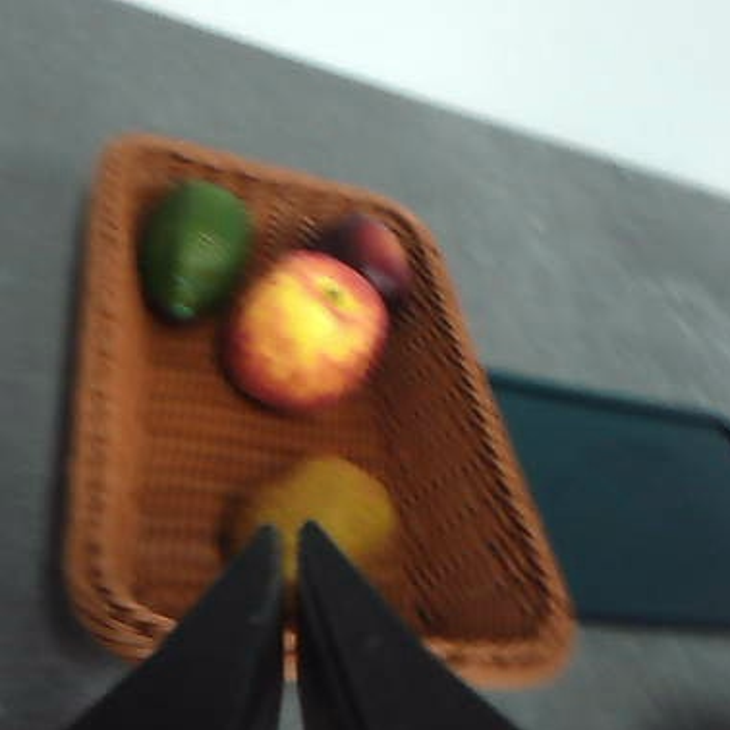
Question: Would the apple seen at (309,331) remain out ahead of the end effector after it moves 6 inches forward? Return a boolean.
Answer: True

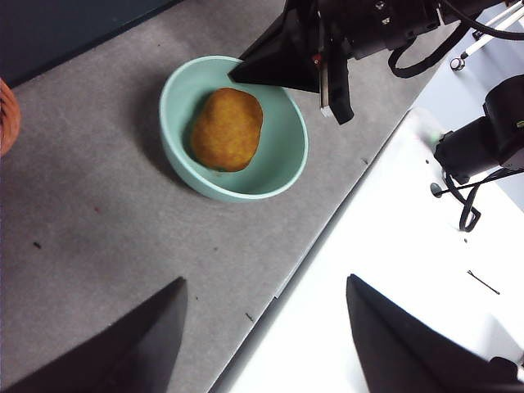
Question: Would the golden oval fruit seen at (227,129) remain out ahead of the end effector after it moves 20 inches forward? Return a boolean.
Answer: False

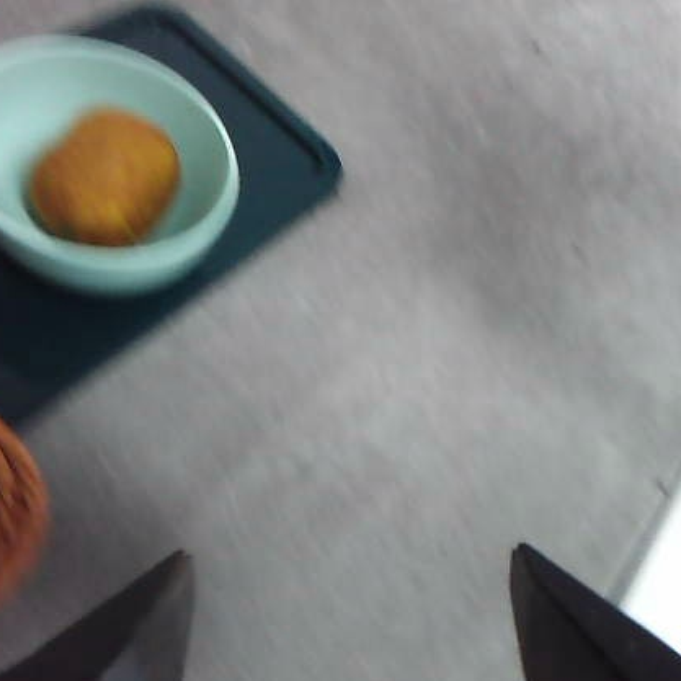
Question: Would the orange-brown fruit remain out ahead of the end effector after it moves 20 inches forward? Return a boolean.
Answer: False

